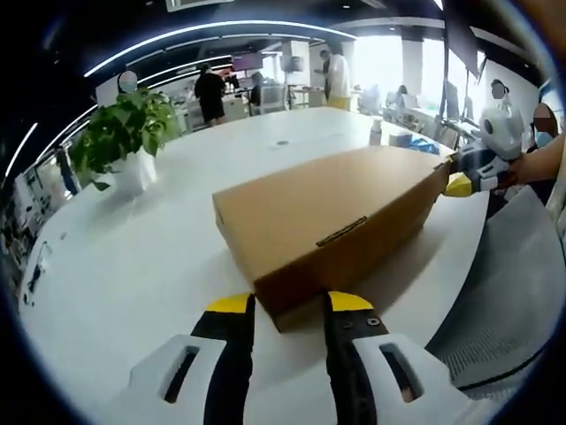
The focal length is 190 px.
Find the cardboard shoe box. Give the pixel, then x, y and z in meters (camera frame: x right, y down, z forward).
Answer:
(332, 221), at (0.026, 0.007, 0.115)

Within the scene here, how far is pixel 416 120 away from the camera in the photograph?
7.968ft

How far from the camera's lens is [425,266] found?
0.207m

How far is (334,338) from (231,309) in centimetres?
5.7

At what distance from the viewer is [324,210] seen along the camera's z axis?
0.414 feet

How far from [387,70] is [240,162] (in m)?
5.292

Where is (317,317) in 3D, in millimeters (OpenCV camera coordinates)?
(31, 115, 177)

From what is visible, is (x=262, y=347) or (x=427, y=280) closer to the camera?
(x=262, y=347)

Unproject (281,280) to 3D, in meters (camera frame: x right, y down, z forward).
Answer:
(-0.004, 0.036, 0.092)

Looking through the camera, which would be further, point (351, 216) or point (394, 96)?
point (394, 96)

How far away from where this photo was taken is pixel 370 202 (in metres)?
0.127

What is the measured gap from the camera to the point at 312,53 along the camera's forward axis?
417.3 centimetres

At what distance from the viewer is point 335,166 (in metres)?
0.197

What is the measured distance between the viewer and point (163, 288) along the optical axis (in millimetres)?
204

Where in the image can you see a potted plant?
[119,142]

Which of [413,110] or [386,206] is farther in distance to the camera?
[413,110]

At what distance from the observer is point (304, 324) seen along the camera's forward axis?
0.173 metres

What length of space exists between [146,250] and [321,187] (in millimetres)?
315

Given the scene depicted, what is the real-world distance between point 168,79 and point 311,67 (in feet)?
14.694
